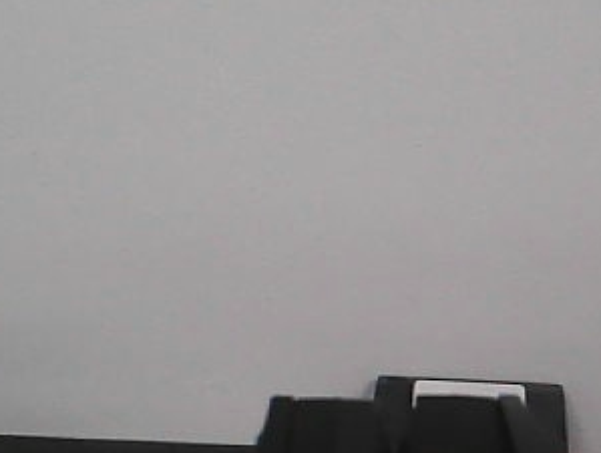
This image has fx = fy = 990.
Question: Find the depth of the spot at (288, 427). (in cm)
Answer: The depth is 10.7 cm.

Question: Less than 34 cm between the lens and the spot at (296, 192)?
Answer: no

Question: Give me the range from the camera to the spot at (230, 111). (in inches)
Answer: I'd say 29.5 in.

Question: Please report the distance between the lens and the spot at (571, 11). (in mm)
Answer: It's about 686 mm away.

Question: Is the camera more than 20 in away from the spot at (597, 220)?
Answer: yes

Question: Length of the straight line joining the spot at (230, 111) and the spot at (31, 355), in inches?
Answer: About 10.7 in.

